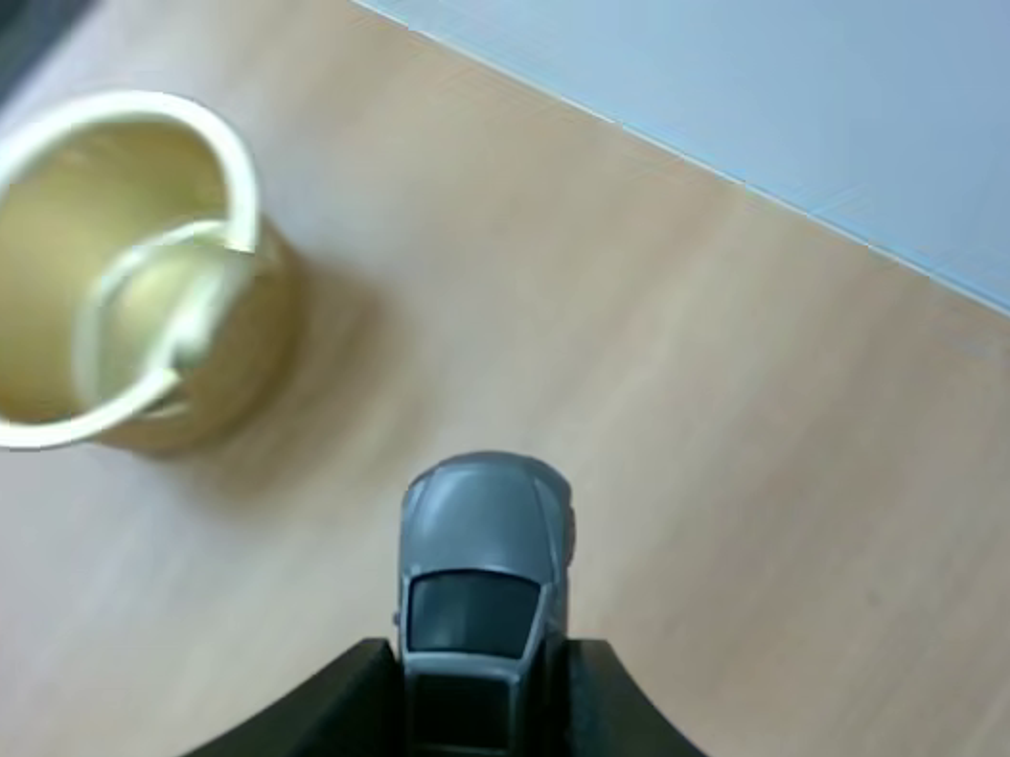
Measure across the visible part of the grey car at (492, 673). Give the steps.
Real span ≈ 2.2 cm
Edges: (404, 671), (561, 676)
Span in the image = √((561 - 404)² + (676 - 671)²) = 157 px
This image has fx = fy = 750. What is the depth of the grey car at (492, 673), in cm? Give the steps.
Depth = focal length × real span / span in the image = 750 × 2.2 / 157 = 10.5 cm
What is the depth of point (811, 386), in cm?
29.0
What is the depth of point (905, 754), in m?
0.249
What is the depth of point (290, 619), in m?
0.315
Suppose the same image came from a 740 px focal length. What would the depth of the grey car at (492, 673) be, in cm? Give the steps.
Depth = focal length × real span / span in the image = 740 × 2.2 / 157 = 10.4 cm
